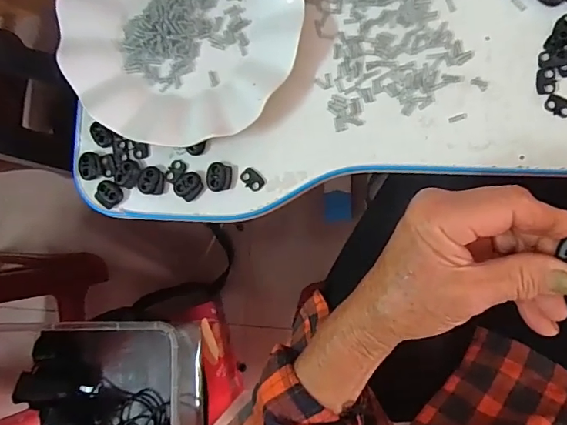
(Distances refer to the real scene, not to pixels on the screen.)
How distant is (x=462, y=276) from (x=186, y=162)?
0.730ft

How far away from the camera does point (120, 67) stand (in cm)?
37.7

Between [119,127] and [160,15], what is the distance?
3.72 inches

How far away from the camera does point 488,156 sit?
1.065 ft

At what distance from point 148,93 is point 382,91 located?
181 mm

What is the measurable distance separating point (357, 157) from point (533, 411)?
0.273 m

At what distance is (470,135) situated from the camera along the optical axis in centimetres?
32.7

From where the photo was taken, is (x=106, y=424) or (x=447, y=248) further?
(x=106, y=424)

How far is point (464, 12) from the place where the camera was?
0.333 meters

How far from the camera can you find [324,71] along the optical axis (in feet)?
1.146

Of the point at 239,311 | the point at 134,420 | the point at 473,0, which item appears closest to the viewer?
the point at 473,0

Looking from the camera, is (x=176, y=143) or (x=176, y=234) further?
(x=176, y=234)

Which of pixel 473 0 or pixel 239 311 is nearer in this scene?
pixel 473 0

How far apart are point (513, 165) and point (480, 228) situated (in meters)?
0.111

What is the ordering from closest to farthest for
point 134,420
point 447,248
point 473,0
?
point 447,248 < point 473,0 < point 134,420

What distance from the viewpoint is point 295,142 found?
351 millimetres

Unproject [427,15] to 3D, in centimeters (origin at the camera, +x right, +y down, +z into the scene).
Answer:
(10.7, -14.5, 33.8)

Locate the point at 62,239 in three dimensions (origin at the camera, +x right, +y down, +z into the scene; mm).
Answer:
(-550, 66, 1192)

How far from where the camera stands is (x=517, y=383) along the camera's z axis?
0.411 meters

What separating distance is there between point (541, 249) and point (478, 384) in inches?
8.47

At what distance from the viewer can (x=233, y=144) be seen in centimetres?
35.7

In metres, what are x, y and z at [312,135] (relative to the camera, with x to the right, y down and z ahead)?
(0.022, -0.058, 0.348)

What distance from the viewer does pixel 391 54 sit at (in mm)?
341
